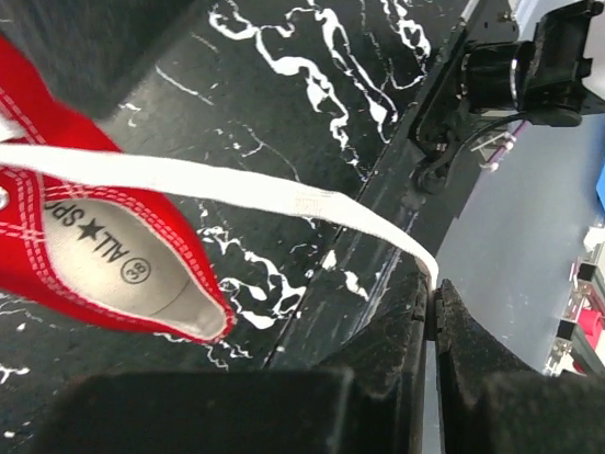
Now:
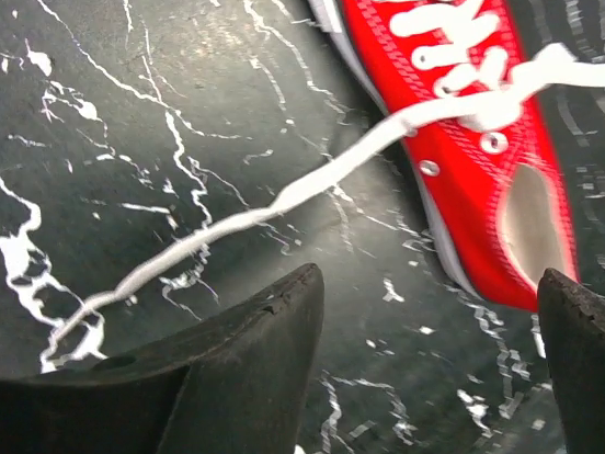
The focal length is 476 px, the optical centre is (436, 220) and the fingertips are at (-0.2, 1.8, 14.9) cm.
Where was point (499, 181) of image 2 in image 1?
[25, 238]
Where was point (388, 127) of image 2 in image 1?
out of view
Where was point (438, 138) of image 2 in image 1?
out of view
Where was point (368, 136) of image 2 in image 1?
out of view
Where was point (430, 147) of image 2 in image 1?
out of view
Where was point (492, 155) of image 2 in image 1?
out of view
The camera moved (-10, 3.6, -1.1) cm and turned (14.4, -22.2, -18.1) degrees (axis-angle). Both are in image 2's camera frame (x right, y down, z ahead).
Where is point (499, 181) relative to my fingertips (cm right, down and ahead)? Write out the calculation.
In image 1: (25, 238)
Lens distortion: small
With the camera's turn undone = (25, 238) rotated by (-14.4, 22.2, 18.1) degrees = (266, 264)
Parallax in x = 266 - 499 = -233 px
Pixels from centre = 266 - 436 = -170 px
Depth = (focal length · move right - pixels from centre · move ahead) / parallax = (476 · (-10) - (-170) · (-1.1)) / (-233) = (-4760 - 187) / (-233) = -4947 / (-233) = 21.2 cm
Right of the camera = (x - centre x) · depth / focal length = (499 - 436) · 21.2 / 476 = 2.8 cm
Down from the camera = (y - centre y) · depth / focal length = (181 - 220) · 21.2 / 476 = -1.7 cm
From the fingertips = (right, down, depth) - fingertips = (2.8, -1.7, 21.2) - (-0.2, 1.8, 14.9) = (3.0, -3.5, 6.3) cm
Between the fingers? no
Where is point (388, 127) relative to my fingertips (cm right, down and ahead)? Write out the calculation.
In image 1: out of view, so can't triangulate
Depth by eye ≈ 21.3 cm
Right of the camera = (x - centre x) · depth / focal length = (388 - 436) · 21.3 / 476 = -2.1 cm
Down from the camera = (y - centre y) · depth / focal length = (127 - 220) · 21.3 / 476 = -4.2 cm
From the fingertips = (right, down, depth) - fingertips = (-2.1, -4.2, 21.3) - (-0.2, 1.8, 14.9) = (-1.9, -6.0, 6.4) cm
Between the fingers? no
